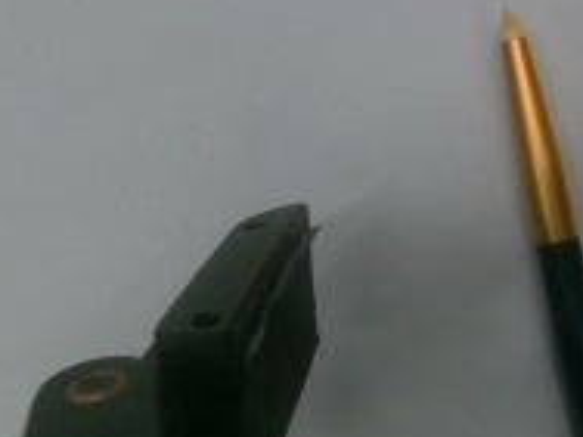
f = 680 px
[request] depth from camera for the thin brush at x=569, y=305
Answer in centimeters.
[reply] 11.1 cm
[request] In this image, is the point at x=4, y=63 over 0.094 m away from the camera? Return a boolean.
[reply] true
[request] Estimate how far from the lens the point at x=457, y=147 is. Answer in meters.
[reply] 0.117 m
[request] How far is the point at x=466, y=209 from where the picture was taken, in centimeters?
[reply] 11.8 cm
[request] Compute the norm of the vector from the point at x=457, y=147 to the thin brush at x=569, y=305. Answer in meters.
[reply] 0.034 m
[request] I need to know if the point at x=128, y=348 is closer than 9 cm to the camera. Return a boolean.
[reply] false
